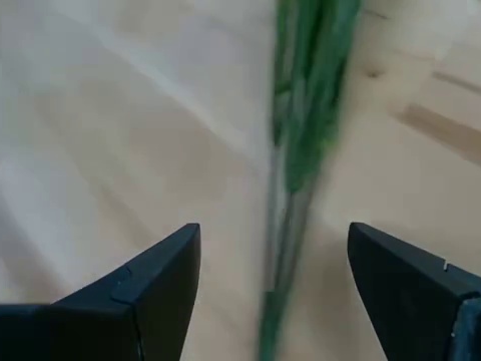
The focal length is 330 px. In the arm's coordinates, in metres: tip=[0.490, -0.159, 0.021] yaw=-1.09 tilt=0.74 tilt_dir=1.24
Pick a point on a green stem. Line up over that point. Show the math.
Green stem: at (295, 191)
Where the gripper would land: (307, 235)
Offset right in the picture: about -0.005 m
Offset up in the picture: about 0.018 m
Picture right, in the arm's axes = (cos(yaw), sin(yaw)) = (cos(-1.09), sin(-1.09)) = (0.462, -0.887)
Picture up, in the arm's axes = (-sin(yaw), cos(yaw)) = (0.887, 0.462)
Move = offset right * picture right + offset up * picture up = -0.005 * (0.462, -0.887) + 0.018 * (0.887, 0.462) = (0.014, 0.013) m
Goal = tip + move = (0.490, -0.159) + (0.014, 0.013) = (0.504, -0.146) m
Length of the move = sqrt(0.014^2 + 0.013^2) = 0.019 m
Lined up already (within 0.02 m)? 0.019 < 0.02, so yes
